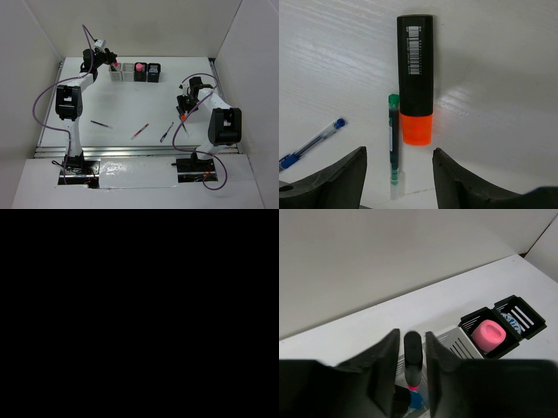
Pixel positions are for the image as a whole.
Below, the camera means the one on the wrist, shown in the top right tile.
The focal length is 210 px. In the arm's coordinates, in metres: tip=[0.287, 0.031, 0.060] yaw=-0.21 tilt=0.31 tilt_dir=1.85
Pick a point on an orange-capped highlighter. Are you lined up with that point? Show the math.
Orange-capped highlighter: pixel (416, 68)
Spot straight below the gripper: (406, 126)
Offset right in the picture ~ 0.008 m
Offset up in the picture ~ 0.051 m
Picture right, in the arm's axes = (cos(yaw), sin(yaw)) = (cos(-0.21), sin(-0.21)) = (0.978, -0.208)
Picture up, in the arm's axes = (-sin(yaw), cos(yaw)) = (0.208, 0.978)
Move = offset right * picture right + offset up * picture up = 0.008 * (0.978, -0.208) + 0.051 * (0.208, 0.978) = (0.018, 0.048) m
Target = tip + move = (0.287, 0.031) + (0.018, 0.048) = (0.305, 0.079) m
Length of the move = sqrt(0.018**2 + 0.048**2) = 0.051 m
Lined up (within 0.02 m)? 0.051 >= 0.02, so no
